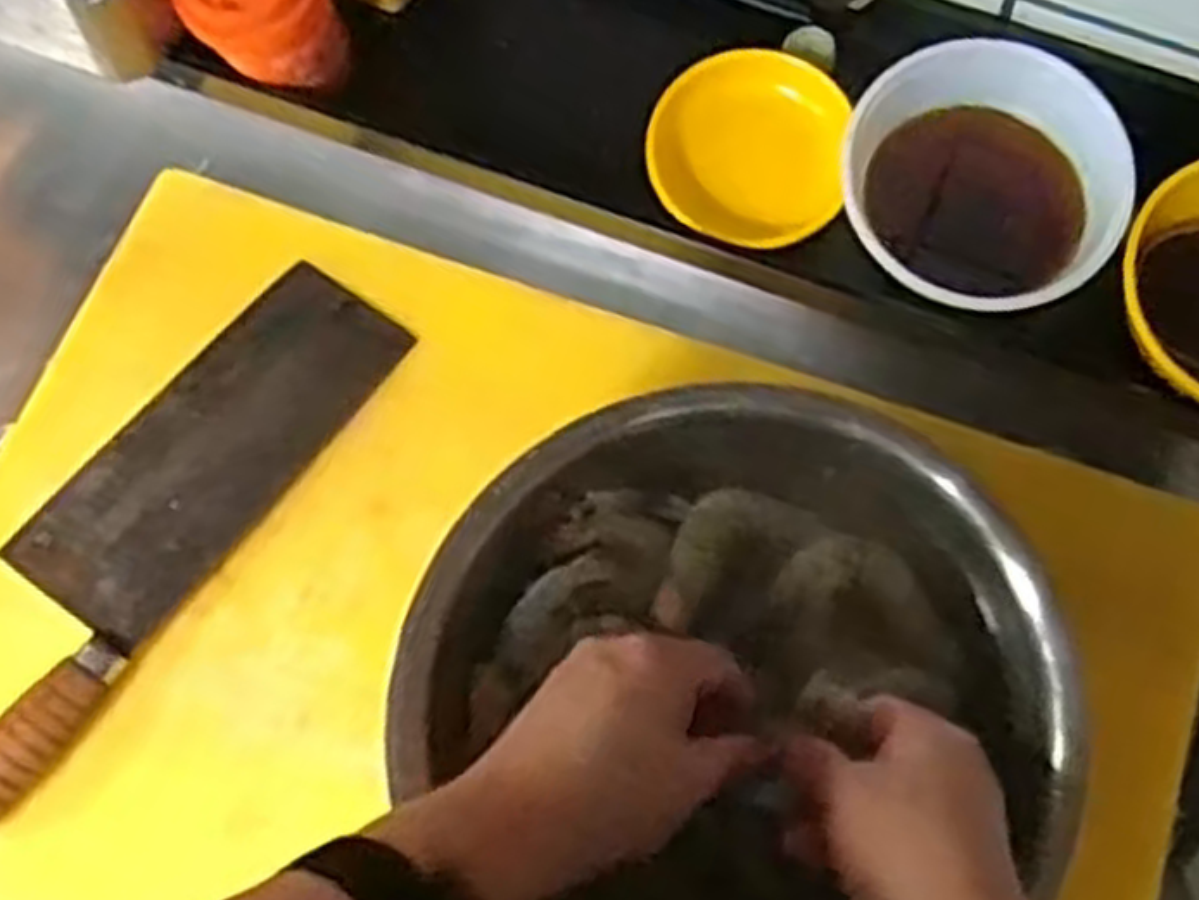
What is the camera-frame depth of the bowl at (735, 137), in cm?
55.5
